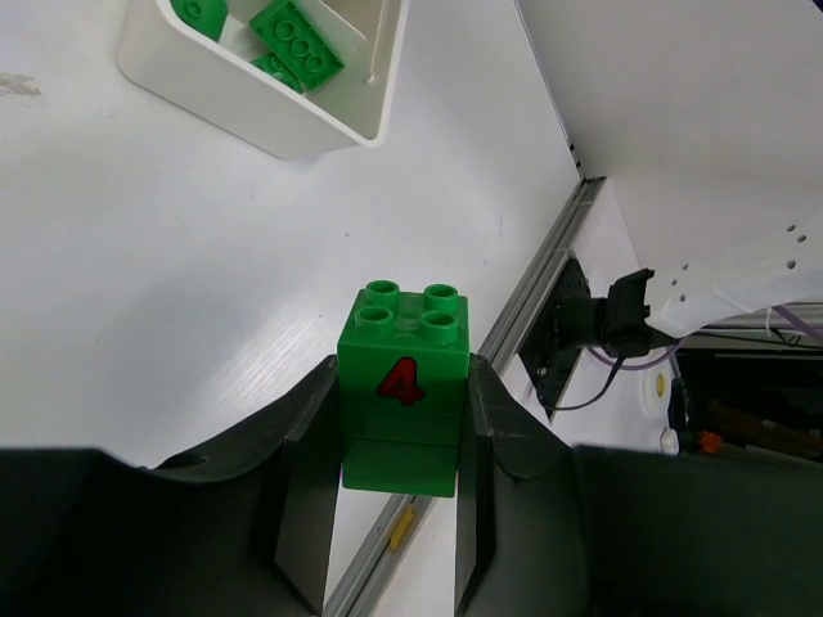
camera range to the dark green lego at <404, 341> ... 12.3 centimeters.
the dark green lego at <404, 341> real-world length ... 5.4 centimeters.
